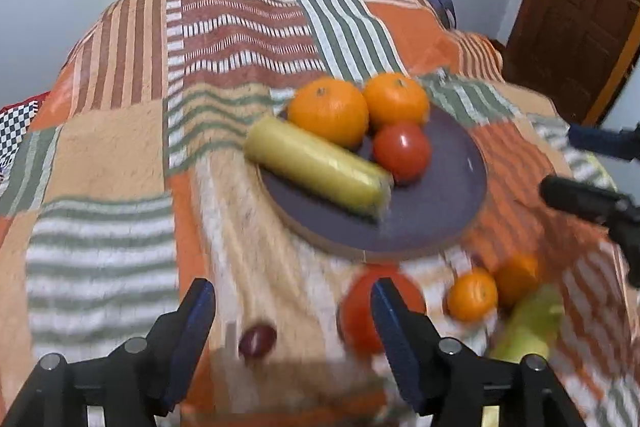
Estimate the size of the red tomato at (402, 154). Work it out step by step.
Physical span ≈ 4.7 cm
Edge pixels: (396, 123), (408, 183)
Span in the image = √((408 - 396)² + (183 - 123)²) = 61 px
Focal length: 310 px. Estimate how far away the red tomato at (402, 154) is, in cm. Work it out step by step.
Distance = focal length × physical span / span in the image = 310 × 4.7 / 61 = 23.9 cm
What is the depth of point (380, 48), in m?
0.367
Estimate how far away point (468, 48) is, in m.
0.396
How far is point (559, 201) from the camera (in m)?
0.112
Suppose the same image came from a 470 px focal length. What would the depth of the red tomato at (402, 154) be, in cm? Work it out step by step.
Distance = focal length × physical span / span in the image = 470 × 4.7 / 61 = 36.2 cm
